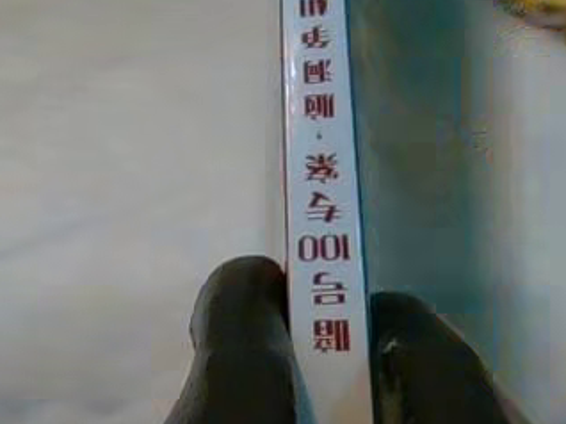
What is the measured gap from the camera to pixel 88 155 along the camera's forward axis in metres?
0.452

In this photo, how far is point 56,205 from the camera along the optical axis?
41.0cm

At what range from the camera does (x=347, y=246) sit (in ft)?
0.284

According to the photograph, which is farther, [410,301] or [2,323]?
[2,323]

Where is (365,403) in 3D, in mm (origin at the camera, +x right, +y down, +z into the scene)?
(9, 21, 78)

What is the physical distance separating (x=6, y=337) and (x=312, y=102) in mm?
289

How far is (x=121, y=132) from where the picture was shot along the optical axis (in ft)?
1.552

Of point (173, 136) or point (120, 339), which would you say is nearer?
point (120, 339)

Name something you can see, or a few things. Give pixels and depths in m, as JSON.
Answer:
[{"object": "thin book", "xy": [323, 97], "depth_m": 0.096}]

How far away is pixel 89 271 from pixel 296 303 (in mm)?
295

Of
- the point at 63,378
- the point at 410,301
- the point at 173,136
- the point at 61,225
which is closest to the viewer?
the point at 410,301

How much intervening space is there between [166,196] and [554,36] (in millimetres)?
281

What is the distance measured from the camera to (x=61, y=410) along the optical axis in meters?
0.318

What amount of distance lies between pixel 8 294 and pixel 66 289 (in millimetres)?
30

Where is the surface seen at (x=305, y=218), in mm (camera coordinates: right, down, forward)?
(3, 1, 89)

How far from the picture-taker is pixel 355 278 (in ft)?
0.277

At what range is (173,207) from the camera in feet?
1.303

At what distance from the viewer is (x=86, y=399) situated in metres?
0.318
